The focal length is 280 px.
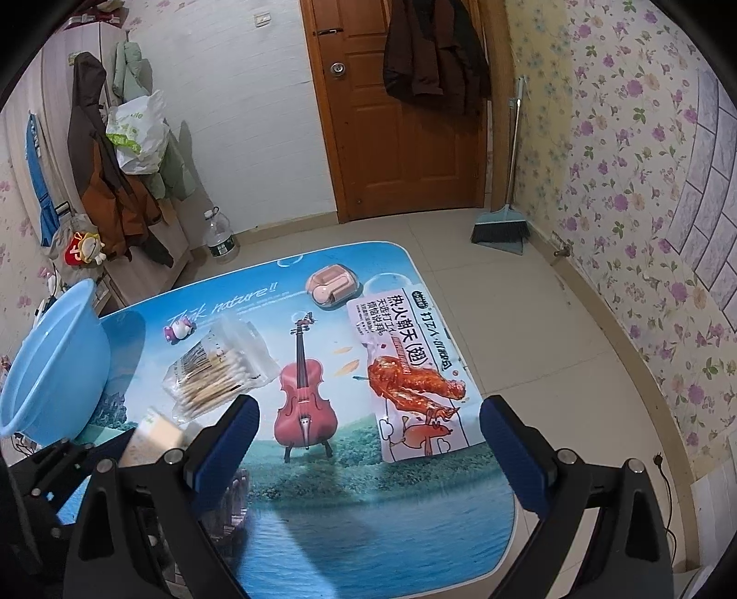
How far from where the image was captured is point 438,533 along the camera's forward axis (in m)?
0.122

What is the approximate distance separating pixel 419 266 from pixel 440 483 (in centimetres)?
115.0

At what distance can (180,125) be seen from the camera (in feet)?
3.312

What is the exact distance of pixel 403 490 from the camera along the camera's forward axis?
145 mm

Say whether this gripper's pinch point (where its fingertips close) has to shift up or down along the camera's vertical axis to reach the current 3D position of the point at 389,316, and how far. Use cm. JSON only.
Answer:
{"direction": "up", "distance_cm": 3.6}

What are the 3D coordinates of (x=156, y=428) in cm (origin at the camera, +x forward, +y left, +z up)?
(13.5, 13.9, -7.4)

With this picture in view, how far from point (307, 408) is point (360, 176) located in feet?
4.839

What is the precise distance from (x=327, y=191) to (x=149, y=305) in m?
1.340

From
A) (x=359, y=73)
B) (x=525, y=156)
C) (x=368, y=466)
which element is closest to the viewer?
(x=368, y=466)

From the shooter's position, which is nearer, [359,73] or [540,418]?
[540,418]

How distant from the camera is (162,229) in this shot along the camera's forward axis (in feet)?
3.914

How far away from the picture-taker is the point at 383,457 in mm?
151

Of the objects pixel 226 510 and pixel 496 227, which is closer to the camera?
pixel 226 510

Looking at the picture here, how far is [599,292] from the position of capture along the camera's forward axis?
839mm

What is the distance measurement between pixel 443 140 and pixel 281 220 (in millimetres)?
1041

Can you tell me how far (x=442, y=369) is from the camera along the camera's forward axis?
19.8cm

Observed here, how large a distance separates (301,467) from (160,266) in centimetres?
153.1

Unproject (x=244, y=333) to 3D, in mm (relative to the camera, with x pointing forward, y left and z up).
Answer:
(234, 111, -15)

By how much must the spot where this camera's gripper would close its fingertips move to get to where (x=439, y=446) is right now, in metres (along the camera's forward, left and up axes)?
(0.026, -0.042, -0.043)

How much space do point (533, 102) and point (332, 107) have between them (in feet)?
3.231

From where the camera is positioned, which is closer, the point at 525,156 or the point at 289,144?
the point at 525,156

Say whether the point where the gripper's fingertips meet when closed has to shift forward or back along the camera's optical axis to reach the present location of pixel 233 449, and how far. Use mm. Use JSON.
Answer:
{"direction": "back", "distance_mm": 46}

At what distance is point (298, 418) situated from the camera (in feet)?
0.623

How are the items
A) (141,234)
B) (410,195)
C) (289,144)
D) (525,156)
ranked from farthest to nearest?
(410,195), (289,144), (525,156), (141,234)

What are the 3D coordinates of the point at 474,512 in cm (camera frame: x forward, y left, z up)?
(12.7, -6.2, -11.4)

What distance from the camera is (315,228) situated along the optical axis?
160.1 centimetres

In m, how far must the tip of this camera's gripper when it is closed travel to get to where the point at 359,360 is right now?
0.094
